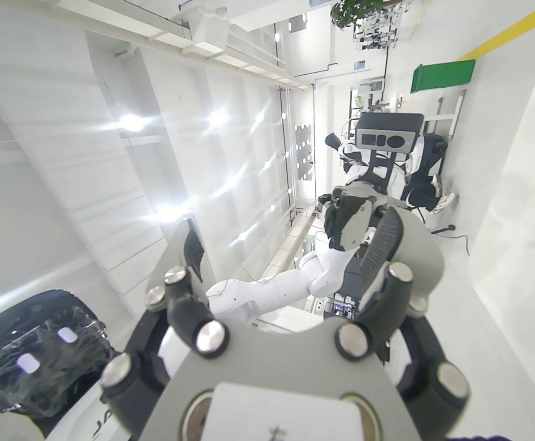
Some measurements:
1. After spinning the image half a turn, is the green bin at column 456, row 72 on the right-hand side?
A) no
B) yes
A)
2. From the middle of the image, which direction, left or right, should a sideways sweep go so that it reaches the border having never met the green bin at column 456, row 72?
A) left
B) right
A)
